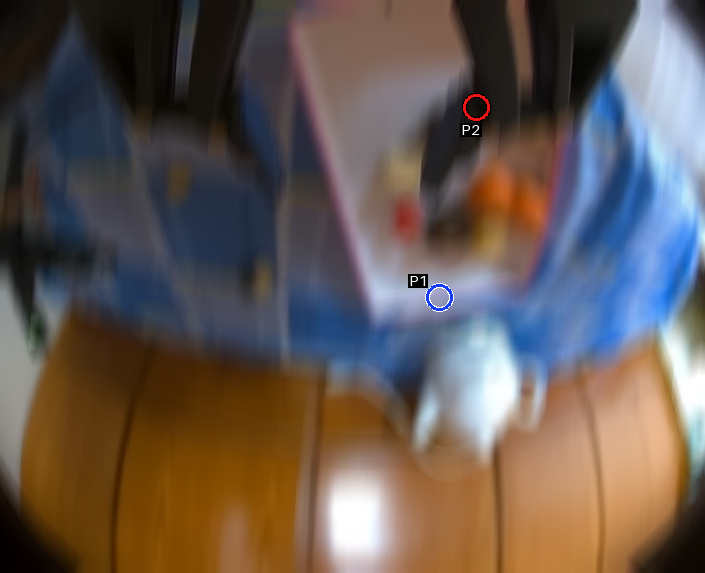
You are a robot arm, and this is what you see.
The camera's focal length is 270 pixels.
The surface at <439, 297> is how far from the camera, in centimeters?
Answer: About 30.6 centimetres.
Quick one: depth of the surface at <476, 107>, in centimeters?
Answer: About 6.2 centimetres.
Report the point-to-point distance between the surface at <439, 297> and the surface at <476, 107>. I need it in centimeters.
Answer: About 26.5 centimetres.
